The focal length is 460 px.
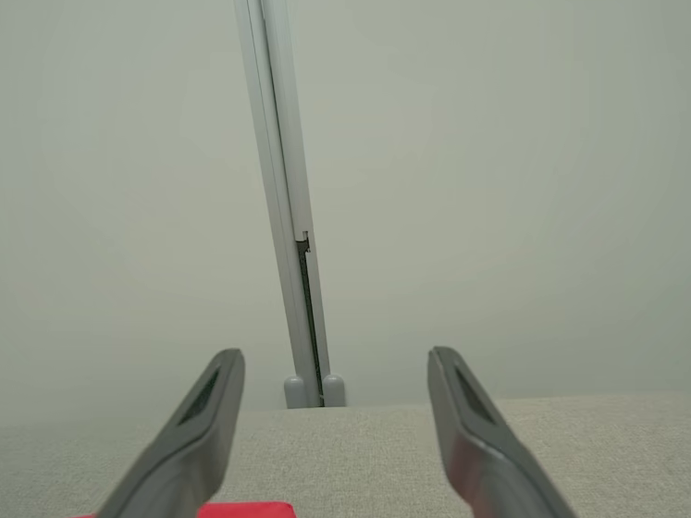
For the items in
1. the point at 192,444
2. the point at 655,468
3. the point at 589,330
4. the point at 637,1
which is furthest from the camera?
the point at 589,330

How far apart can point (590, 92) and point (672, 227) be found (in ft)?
0.781

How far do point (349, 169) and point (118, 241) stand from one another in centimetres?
40.5

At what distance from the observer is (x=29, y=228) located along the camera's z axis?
30.37 inches

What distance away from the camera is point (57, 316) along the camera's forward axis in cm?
81.0

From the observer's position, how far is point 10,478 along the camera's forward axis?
1.273ft

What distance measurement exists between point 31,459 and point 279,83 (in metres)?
0.572

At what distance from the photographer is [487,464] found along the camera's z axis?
7.3 centimetres

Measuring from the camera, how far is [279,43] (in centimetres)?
68.3

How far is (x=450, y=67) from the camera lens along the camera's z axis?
674 mm

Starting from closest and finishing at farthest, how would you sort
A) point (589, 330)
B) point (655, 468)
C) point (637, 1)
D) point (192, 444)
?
point (192, 444)
point (655, 468)
point (637, 1)
point (589, 330)

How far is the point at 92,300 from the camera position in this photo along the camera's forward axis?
0.797m

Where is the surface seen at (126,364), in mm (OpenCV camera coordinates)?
(-413, 198, 826)

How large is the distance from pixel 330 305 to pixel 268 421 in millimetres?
327

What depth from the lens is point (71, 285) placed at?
2.601ft

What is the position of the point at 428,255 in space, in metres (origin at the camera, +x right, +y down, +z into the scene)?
(0.131, -0.004, 0.738)

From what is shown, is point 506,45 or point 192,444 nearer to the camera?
point 192,444

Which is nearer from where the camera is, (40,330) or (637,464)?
(637,464)

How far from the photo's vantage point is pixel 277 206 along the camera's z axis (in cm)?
73.8

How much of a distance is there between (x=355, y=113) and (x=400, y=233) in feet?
0.617

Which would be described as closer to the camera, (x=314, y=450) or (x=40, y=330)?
(x=314, y=450)

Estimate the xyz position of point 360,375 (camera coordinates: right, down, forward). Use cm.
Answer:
(2.6, 20.7, 79.7)

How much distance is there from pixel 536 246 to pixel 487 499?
71.0cm
